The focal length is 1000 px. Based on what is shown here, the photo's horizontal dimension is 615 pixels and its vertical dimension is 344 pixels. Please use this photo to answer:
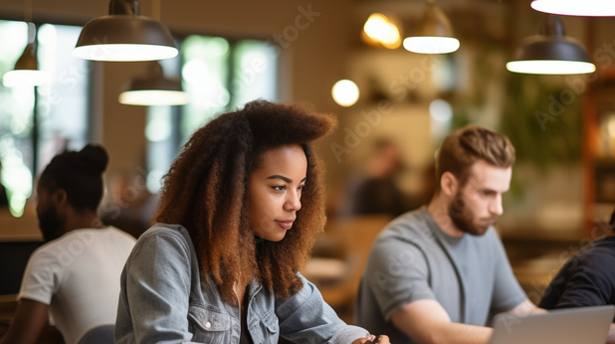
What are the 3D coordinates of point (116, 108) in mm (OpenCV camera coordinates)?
(-1900, -629, 10053)

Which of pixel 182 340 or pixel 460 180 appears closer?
pixel 182 340

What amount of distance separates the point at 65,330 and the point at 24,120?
7067mm

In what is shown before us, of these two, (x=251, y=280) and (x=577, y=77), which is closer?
(x=251, y=280)

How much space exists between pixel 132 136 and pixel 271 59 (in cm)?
202

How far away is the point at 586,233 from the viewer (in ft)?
22.4

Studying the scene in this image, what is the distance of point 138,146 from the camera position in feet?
33.4

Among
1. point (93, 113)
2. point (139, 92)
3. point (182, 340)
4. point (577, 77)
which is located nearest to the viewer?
point (182, 340)

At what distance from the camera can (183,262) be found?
201cm

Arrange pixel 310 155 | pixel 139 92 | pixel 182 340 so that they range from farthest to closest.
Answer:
pixel 139 92 > pixel 310 155 > pixel 182 340

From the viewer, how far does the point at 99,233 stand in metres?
3.10

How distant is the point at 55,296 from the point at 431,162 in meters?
7.98

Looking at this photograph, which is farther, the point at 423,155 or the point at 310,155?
the point at 423,155

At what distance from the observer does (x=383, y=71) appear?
451 inches

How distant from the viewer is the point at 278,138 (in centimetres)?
214

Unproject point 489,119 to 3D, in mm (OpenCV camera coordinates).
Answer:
(1714, -492, 9466)

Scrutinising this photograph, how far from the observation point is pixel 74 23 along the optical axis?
996 cm

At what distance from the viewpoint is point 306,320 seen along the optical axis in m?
2.25

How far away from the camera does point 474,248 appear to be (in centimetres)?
323

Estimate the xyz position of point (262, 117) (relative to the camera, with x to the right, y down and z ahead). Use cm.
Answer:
(-10, -12, 216)

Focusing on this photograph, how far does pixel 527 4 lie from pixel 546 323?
6732 millimetres

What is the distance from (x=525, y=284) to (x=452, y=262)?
2.77 meters

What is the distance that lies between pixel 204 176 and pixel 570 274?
1193 millimetres
